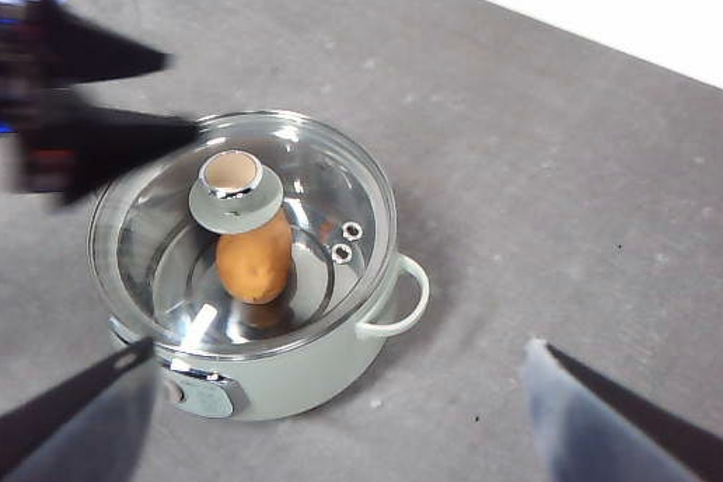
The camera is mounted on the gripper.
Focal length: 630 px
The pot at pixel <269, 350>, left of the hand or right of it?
left
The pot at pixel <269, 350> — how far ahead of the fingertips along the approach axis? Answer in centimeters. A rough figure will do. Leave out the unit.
26
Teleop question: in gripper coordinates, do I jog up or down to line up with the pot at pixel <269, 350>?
down
